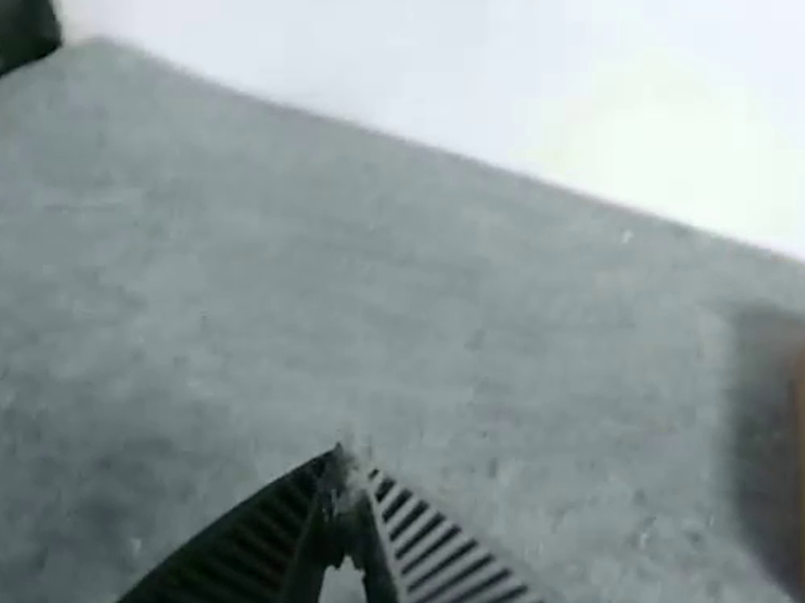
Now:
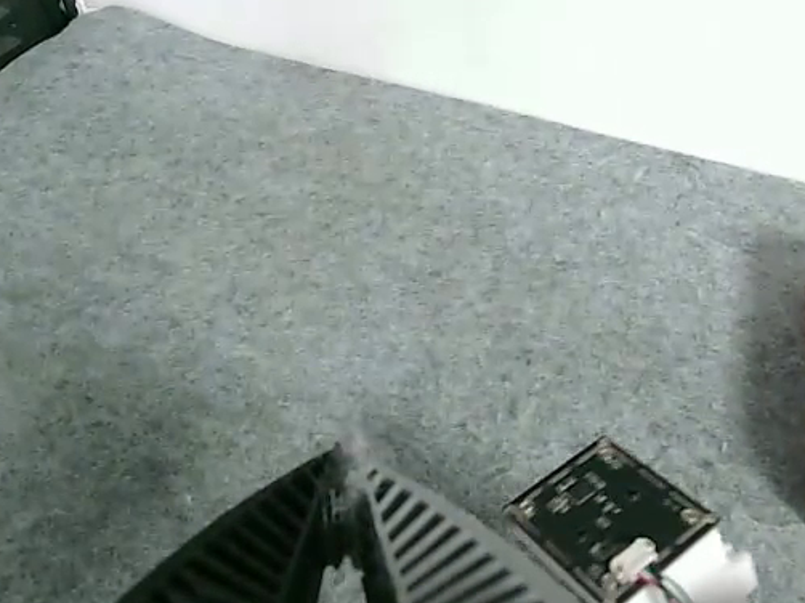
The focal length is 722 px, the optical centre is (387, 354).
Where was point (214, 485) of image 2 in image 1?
[168, 534]
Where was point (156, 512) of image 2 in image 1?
[101, 561]
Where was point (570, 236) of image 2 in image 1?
[559, 296]
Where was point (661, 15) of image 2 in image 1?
[655, 84]
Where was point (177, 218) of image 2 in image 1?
[150, 252]
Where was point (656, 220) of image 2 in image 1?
[645, 285]
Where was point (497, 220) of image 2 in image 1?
[488, 276]
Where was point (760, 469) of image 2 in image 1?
[749, 547]
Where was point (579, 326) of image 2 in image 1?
[565, 386]
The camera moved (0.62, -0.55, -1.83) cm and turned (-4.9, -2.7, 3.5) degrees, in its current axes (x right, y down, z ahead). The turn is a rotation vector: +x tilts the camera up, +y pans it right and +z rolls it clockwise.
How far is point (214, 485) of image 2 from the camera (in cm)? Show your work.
In image 1: (168, 534)
Lens distortion: small
With the camera's turn undone = (168, 534) rotated by (4.9, 2.7, -3.5) degrees = (217, 479)
Parallax in y = 479 - 485 = -6 px, too small to triangulate
Depth by eye ≈ 31.1 cm
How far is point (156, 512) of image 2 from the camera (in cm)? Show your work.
In image 1: (101, 561)
Lens distortion: small
With the camera's turn undone = (101, 561) rotated by (4.9, 2.7, -3.5) degrees = (156, 508)
Parallax in y = 508 - 512 = -4 px, too small to triangulate
Depth by eye ≈ 30.4 cm
